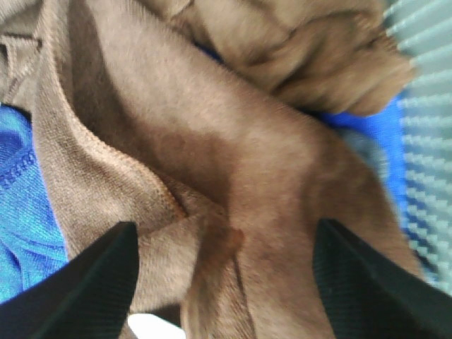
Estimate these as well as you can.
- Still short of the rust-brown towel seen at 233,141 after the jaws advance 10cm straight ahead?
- no
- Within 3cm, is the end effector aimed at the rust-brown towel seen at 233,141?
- yes
